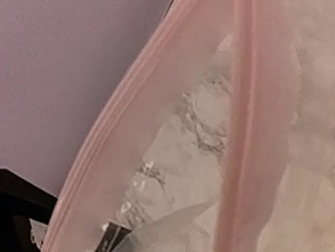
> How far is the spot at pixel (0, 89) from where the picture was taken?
616 millimetres.
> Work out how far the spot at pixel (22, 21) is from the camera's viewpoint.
603 millimetres.
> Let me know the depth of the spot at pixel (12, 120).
639 millimetres.
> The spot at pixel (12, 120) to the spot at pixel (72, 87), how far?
121 millimetres.
